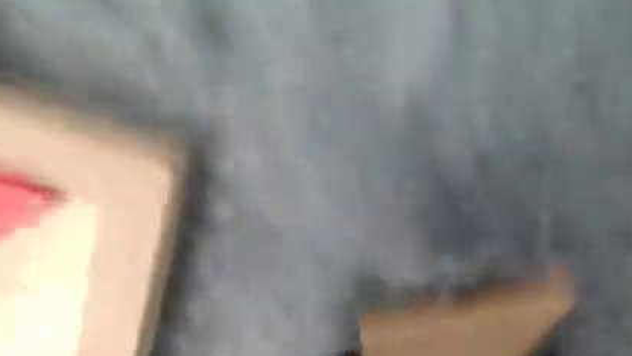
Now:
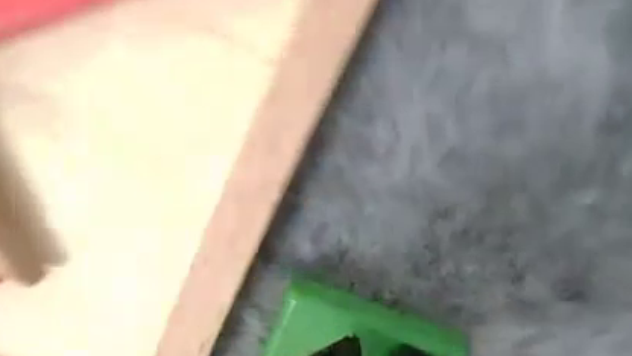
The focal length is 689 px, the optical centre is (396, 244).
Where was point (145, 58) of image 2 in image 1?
out of view
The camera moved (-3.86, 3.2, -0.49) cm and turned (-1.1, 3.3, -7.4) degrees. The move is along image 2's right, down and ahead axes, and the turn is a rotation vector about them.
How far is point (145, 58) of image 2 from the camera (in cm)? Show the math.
Match in image 1: out of view, so can't triangulate
Depth ≈ 11.7 cm
